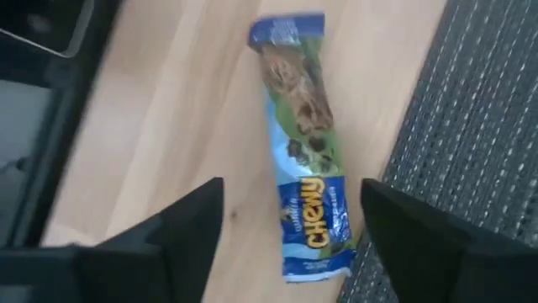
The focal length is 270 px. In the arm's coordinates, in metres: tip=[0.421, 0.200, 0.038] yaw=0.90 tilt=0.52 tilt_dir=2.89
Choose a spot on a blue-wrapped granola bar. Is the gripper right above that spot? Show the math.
Blue-wrapped granola bar: at (307, 160)
Where the gripper would land: (299, 195)
Gap right in the picture ≈ 0.004 m
Gap up in the picture ≈ 0.017 m
Picture right, in the arm's axes = (cos(yaw), sin(yaw)) = (cos(0.90), sin(0.90)) = (0.622, 0.783)
Picture up, in the arm's axes = (-sin(yaw), cos(yaw)) = (-0.783, 0.622)
Move = gap right × picture right + gap up × picture up = 0.004 × (0.622, 0.783) + 0.017 × (-0.783, 0.622) = (-0.011, 0.014) m
Target = tip + move = (0.421, 0.200) + (-0.011, 0.014) = (0.410, 0.214) m
Distance to move = √((-0.011)² + 0.014²) = 0.018 m
Lined up (within 0.02 m)? 0.018 < 0.02, so yes
